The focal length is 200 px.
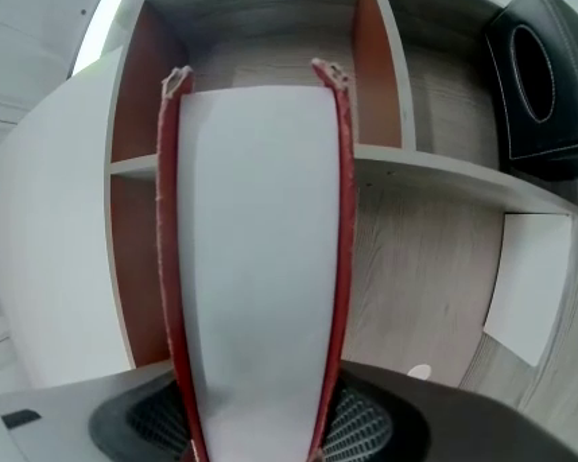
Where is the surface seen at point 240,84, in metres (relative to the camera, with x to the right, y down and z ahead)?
(-0.066, -0.226, 0.277)

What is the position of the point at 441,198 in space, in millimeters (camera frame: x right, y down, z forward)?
(221, -52, 271)

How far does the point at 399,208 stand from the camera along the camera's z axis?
279mm

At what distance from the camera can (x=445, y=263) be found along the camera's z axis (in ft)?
0.898

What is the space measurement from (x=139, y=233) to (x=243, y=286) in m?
0.226

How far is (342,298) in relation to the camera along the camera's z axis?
0.205 ft

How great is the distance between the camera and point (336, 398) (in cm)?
6.4

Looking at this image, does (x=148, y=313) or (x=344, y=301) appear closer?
(x=344, y=301)

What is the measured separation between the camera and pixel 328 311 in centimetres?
6.2

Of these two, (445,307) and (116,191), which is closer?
(116,191)

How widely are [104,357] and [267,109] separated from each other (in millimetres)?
647

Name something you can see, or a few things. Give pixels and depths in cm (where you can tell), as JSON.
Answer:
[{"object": "book", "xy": [255, 260], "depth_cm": 5.9}, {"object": "black box", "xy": [546, 72]}]

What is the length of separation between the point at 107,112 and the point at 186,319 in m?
0.483

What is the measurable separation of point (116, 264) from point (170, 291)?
19.2 cm

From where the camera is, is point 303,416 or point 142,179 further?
point 142,179

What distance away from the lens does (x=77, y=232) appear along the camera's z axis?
1.020 feet

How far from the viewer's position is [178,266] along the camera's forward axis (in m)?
0.057

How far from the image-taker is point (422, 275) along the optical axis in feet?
0.912
